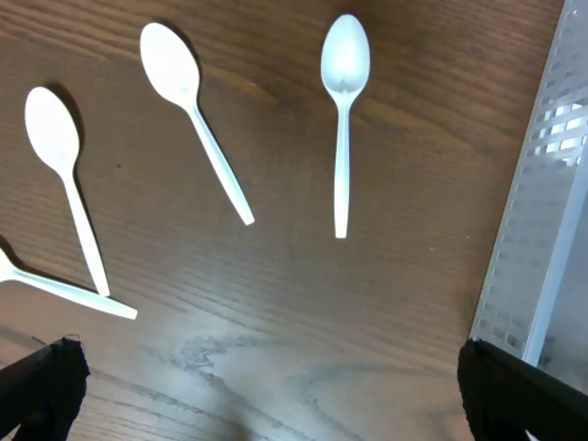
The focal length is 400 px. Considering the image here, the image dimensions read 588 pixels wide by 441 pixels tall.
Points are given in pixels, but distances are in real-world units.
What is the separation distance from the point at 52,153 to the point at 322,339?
0.26m

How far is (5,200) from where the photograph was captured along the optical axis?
0.30 metres

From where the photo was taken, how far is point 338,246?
0.32 meters

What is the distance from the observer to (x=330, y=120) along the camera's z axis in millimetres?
316

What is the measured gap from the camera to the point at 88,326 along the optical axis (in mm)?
311

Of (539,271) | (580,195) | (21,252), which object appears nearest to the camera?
(580,195)

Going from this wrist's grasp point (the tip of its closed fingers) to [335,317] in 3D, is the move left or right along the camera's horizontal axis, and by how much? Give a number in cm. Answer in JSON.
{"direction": "right", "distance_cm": 4.0}

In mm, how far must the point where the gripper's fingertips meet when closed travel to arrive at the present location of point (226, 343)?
237

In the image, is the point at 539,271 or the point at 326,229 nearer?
the point at 539,271

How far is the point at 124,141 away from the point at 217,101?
81 millimetres

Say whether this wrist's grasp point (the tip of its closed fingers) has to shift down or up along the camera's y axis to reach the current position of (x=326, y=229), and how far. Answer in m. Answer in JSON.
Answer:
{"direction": "up", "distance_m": 0.027}

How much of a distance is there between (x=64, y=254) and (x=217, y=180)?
0.14 metres

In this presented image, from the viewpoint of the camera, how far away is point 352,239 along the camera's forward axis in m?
0.32

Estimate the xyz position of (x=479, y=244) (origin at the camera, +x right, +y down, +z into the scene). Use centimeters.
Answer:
(14.8, 1.9, 32.7)

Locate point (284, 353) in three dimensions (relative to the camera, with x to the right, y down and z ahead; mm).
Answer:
(-8, 107, 321)

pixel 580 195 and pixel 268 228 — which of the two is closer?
pixel 580 195

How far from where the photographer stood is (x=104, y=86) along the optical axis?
305mm

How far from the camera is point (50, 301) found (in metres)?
0.31

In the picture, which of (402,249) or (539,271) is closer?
(539,271)

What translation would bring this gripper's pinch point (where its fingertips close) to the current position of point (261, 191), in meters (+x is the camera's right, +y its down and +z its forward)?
(-0.019, -0.057, 0.220)

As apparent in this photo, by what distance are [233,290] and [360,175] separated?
13.7cm

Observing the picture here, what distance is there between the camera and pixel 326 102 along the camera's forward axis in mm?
315

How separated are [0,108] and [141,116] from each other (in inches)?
4.48

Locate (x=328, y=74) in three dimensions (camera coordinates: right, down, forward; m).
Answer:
(0.026, -0.112, 0.307)

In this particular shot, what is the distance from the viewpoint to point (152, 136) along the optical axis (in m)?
0.31

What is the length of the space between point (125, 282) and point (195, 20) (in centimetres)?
21.5

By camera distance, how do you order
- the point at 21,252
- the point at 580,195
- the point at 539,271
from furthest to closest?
the point at 21,252, the point at 539,271, the point at 580,195
